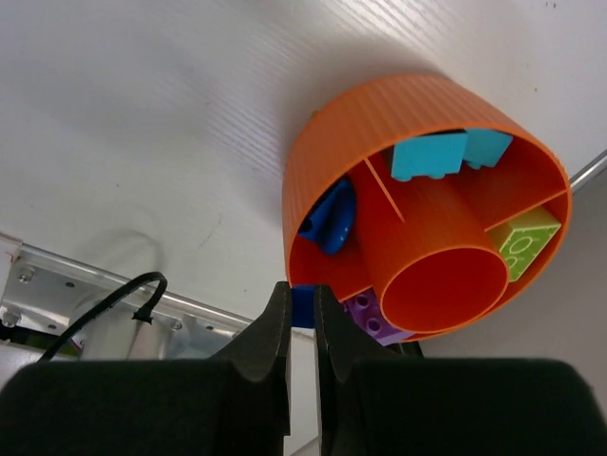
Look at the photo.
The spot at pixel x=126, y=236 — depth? Somewhere near 28.5 centimeters.
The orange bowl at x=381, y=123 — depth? Somewhere near 16.7 centimeters.
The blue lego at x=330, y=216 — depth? Somewhere near 23.2 centimeters.
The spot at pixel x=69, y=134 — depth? Somewhere near 23.2 centimeters.
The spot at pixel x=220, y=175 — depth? Somewhere near 25.9 centimeters.
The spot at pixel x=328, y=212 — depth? Somewhere near 23.3 centimeters.
